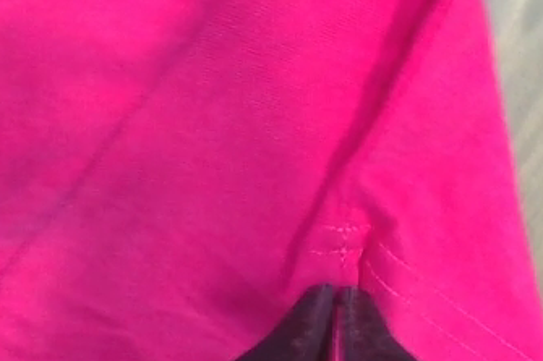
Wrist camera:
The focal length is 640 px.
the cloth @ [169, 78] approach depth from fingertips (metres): 0.026
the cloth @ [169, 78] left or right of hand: left
